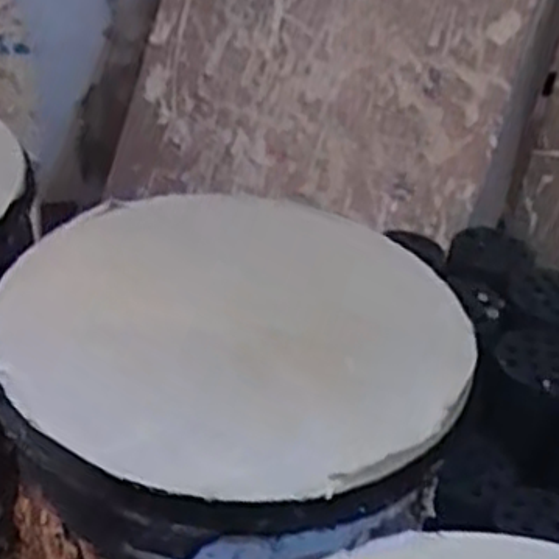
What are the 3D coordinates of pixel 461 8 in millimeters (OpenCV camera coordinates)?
(239, -355, 1377)

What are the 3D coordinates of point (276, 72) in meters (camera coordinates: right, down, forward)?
(-0.006, -0.310, 1.545)

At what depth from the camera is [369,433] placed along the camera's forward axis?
2.370 feet

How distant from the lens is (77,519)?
0.739 m

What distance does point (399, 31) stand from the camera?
60.12 inches

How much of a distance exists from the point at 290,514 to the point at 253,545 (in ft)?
0.157

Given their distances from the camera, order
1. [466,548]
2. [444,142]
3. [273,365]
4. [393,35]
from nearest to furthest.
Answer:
[466,548] < [273,365] < [444,142] < [393,35]

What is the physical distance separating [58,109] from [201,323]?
114.5 cm

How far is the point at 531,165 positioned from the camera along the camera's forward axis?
1446 mm

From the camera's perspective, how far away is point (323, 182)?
1.496 m

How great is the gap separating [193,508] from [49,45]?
1.325 meters

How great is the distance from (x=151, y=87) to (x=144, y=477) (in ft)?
3.477

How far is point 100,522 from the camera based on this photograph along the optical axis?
71.2 cm

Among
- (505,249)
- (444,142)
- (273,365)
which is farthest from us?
(444,142)

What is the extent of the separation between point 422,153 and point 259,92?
0.303 m

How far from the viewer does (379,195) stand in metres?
1.436

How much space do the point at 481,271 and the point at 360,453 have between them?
51.2 centimetres

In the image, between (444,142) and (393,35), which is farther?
(393,35)

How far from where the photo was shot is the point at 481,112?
4.469 feet

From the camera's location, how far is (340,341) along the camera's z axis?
806 millimetres

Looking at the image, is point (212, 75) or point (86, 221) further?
point (212, 75)

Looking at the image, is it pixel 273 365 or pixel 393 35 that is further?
pixel 393 35

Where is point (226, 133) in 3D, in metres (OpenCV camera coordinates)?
(-0.082, -0.223, 1.563)
